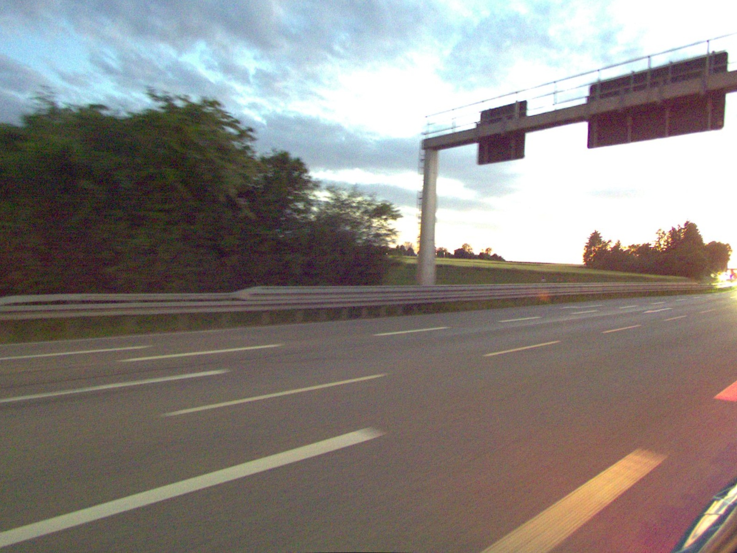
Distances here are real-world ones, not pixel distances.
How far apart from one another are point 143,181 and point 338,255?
8498mm

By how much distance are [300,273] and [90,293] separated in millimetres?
8015

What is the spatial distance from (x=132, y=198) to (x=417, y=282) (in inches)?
477

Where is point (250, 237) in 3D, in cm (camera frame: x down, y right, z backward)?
(-152, -478, -1835)

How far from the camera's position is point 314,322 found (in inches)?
585

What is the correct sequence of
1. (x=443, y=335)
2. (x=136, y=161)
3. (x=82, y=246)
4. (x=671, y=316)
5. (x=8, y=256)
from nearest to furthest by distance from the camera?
(x=443, y=335)
(x=8, y=256)
(x=82, y=246)
(x=136, y=161)
(x=671, y=316)

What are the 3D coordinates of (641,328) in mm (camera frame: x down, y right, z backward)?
(1479, 8080, -13687)

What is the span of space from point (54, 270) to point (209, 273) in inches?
189

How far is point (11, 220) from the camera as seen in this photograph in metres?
13.3

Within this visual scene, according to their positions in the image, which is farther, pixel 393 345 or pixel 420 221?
pixel 420 221

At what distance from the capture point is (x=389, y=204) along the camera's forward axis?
75.2ft

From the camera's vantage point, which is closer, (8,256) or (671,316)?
(8,256)

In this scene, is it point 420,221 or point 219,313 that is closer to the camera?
point 219,313

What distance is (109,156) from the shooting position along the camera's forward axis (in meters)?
14.5

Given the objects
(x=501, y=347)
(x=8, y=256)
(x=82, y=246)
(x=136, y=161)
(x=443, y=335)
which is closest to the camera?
(x=501, y=347)

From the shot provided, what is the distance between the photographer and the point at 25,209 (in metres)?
13.3

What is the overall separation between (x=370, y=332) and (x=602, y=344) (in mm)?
5454

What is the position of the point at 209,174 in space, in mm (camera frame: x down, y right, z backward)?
(-3334, -5413, -15461)

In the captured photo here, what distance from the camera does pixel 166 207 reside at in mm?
15649

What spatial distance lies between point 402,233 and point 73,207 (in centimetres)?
1409

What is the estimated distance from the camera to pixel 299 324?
47.3 ft

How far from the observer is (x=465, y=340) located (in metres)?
10.7

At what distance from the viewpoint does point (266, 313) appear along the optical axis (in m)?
17.0
